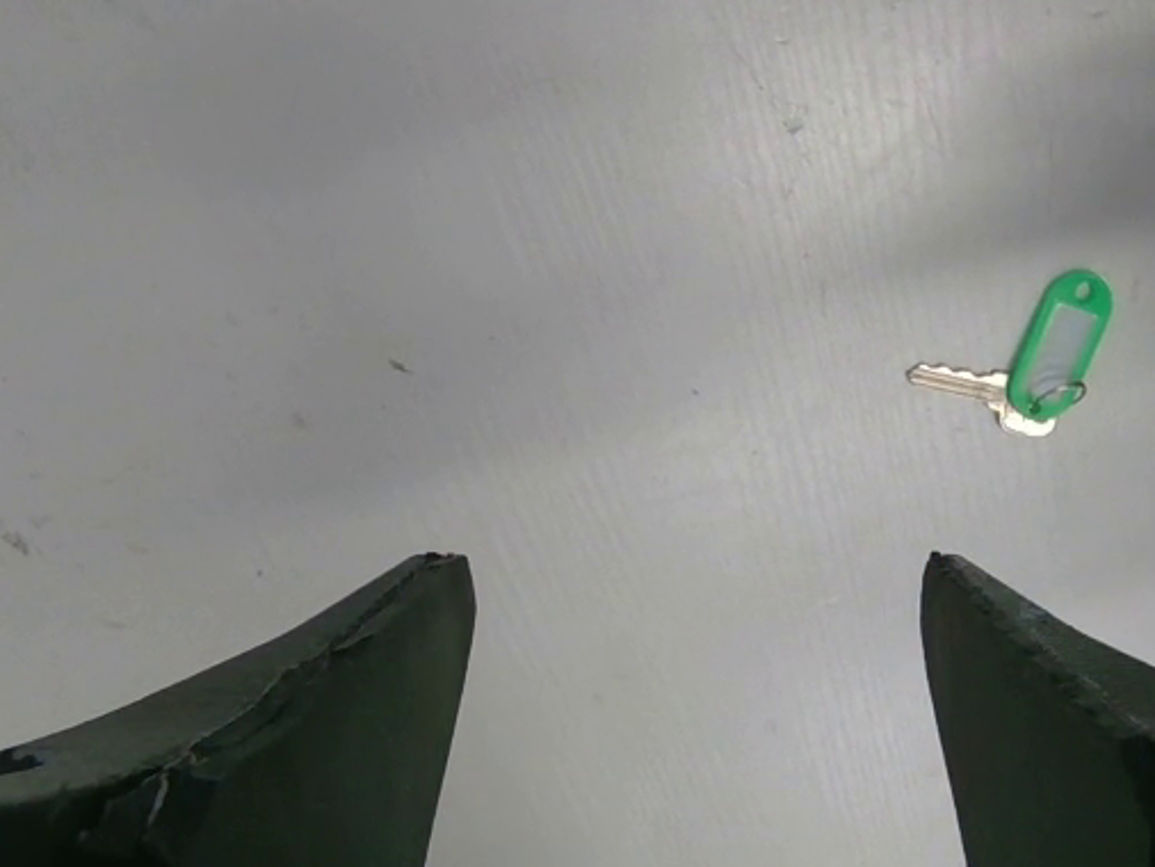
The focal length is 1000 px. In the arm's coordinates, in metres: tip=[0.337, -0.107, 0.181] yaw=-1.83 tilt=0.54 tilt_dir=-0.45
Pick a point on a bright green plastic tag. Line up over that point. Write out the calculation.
Bright green plastic tag: pixel (1076, 306)
Going straight down, the gripper lands at: (641, 326)
Offset right in the image: about 0.137 m
Offset up in the image: about 0.005 m
Image right, in the arm's axes = (cos(yaw), sin(yaw)) = (cos(-1.83), sin(-1.83)) = (-0.256, -0.967)
Image up, in the arm's axes = (-sin(yaw), cos(yaw)) = (0.967, -0.256)
Move = offset right * image right + offset up * image up = 0.137 * (-0.256, -0.967) + 0.005 * (0.967, -0.256) = (-0.030, -0.134) m
New position = tip + move = (0.337, -0.107) + (-0.030, -0.134) = (0.307, -0.241) m
Distance to move = sqrt((-0.030)^2 + (-0.134)^2) = 0.137 m
Lined up before moving (within 0.02 m)? 0.137 >= 0.02, so no
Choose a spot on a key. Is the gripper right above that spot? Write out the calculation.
Key: pixel (934, 375)
Going straight down, the gripper lands at: (641, 326)
Offset right in the image: about 0.093 m
Offset up in the image: about -0.017 m
Image right, in the arm's axes = (cos(yaw), sin(yaw)) = (cos(-1.83), sin(-1.83)) = (-0.256, -0.967)
Image up, in the arm's axes = (-sin(yaw), cos(yaw)) = (0.967, -0.256)
Move = offset right * image right + offset up * image up = 0.093 * (-0.256, -0.967) + (-0.017) * (0.967, -0.256) = (-0.040, -0.086) m
New position = tip + move = (0.337, -0.107) + (-0.040, -0.086) = (0.297, -0.193) m
Distance to move = sqrt((-0.040)^2 + (-0.086)^2) = 0.095 m
Lined up (within 0.02 m)? 0.095 >= 0.02, so no
